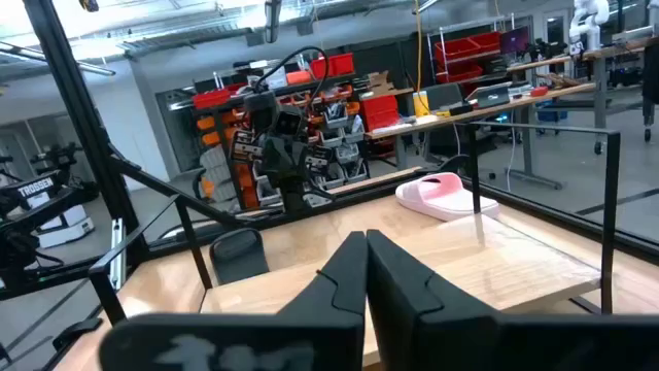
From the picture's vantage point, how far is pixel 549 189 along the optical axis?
274.0cm

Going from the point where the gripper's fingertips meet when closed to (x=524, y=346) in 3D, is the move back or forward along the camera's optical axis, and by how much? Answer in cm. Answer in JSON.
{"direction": "back", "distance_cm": 7.4}

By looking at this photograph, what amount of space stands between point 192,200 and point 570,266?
0.66 m

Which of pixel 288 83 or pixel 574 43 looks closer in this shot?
pixel 288 83

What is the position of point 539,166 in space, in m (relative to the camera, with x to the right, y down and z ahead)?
(2.107, -0.216, 3.354)

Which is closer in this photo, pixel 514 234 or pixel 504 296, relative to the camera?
pixel 504 296

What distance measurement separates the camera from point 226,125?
258.7 cm

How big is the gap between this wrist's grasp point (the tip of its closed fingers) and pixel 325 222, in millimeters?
622

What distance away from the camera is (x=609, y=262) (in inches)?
11.91

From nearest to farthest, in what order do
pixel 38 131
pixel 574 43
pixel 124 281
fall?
pixel 124 281 < pixel 574 43 < pixel 38 131

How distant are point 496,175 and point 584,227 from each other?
313.1 centimetres

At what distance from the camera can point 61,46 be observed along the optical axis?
0.62 meters

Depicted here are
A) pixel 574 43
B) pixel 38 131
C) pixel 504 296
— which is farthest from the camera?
pixel 38 131

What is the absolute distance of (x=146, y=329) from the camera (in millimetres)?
34

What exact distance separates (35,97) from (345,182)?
13.432ft

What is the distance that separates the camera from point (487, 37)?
15.678 feet

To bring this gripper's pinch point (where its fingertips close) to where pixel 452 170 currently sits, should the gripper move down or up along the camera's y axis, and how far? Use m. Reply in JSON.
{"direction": "up", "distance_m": 0.061}

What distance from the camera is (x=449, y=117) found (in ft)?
8.04

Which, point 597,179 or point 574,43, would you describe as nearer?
point 597,179

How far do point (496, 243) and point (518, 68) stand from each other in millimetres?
4510

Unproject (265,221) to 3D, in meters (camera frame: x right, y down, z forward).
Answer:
(-0.150, 0.076, 0.758)

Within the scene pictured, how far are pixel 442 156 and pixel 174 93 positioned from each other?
11.853 ft

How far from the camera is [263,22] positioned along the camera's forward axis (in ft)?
14.87

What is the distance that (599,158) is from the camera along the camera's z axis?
3.19 meters

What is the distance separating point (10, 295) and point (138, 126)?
4401 mm

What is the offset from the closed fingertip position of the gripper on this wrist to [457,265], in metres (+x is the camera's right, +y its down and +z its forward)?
(0.132, 0.069, 0.266)

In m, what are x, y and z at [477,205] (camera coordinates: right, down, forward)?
(0.215, 0.026, 0.489)
